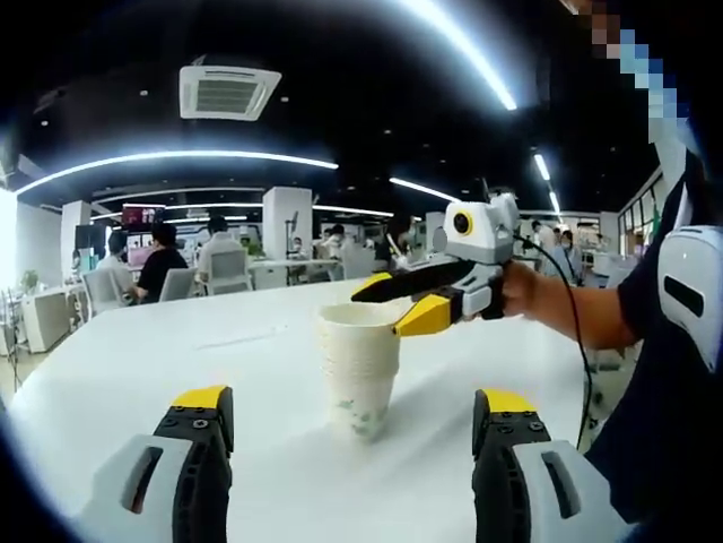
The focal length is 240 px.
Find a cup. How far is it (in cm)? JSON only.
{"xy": [359, 342], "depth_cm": 17.4}
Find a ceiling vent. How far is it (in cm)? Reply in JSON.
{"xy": [246, 91], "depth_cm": 156.1}
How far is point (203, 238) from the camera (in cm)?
527.3
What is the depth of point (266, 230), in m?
5.961
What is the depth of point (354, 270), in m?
2.117
